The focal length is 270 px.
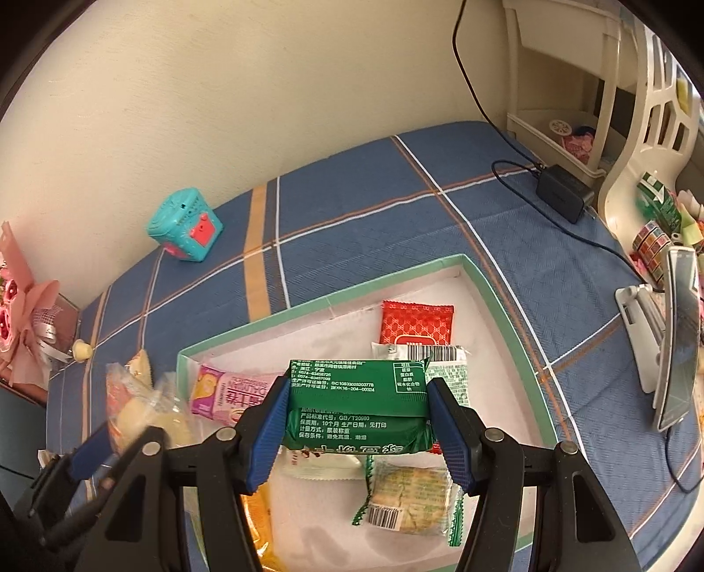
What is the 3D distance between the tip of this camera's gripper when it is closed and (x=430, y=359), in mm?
57

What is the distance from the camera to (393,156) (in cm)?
33.8

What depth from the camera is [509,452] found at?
6.3cm

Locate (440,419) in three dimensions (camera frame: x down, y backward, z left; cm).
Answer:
(4.2, -9.4, -3.2)

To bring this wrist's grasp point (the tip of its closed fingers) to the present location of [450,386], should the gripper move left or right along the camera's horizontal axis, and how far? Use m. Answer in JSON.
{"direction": "right", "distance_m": 0.058}

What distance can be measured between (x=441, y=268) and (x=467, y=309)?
41 mm

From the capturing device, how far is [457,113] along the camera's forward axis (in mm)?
362

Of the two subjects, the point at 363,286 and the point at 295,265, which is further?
the point at 295,265

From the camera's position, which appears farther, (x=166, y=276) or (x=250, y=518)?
(x=166, y=276)

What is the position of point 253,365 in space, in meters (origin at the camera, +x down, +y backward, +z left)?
(0.052, -0.235, 0.095)

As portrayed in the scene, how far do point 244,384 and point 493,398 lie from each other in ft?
0.626

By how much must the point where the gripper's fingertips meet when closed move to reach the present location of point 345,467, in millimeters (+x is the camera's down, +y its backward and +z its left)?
(74, -38, 9)

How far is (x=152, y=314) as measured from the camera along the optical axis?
309 millimetres

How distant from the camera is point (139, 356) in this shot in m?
0.252

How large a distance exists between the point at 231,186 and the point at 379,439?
45.0 centimetres

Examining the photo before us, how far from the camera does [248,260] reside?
0.297 m

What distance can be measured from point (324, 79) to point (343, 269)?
0.307 metres

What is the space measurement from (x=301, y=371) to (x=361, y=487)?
0.389 ft

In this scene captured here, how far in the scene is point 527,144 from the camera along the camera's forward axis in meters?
0.353

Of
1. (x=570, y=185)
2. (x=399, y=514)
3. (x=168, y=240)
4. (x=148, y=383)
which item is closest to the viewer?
(x=399, y=514)

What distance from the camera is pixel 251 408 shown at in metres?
0.089

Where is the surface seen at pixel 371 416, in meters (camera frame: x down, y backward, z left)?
(0.043, -0.105, -0.006)

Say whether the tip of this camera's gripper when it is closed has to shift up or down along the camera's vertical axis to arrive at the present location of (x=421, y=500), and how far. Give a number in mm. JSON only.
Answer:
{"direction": "down", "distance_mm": 86}

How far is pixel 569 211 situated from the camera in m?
0.225

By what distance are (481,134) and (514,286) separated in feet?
0.961

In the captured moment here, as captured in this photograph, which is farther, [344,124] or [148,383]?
[344,124]

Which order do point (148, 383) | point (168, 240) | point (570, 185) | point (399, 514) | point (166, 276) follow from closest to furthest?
point (399, 514)
point (570, 185)
point (148, 383)
point (168, 240)
point (166, 276)
